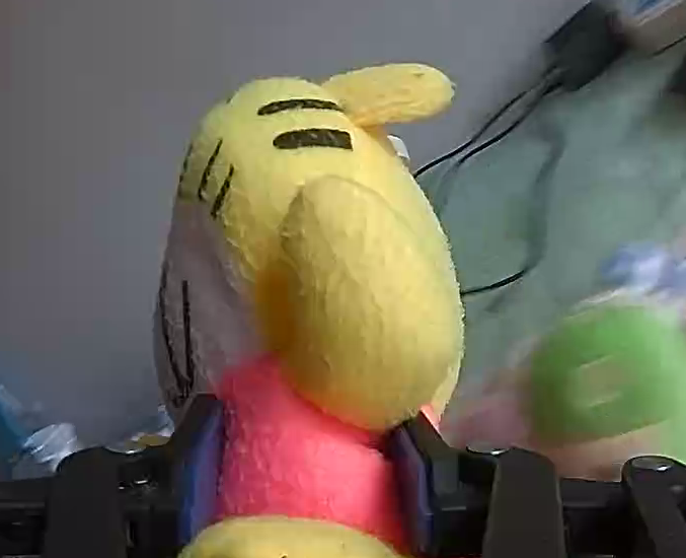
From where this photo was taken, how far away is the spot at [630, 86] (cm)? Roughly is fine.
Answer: Looks like 55 cm.
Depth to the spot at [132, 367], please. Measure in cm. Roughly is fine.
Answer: 101 cm.
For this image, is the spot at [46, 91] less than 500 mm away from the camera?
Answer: No
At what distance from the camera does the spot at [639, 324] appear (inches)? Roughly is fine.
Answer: It's about 10 in away.
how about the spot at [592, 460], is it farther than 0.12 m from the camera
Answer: Yes
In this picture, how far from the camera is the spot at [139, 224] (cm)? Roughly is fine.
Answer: About 85 cm.
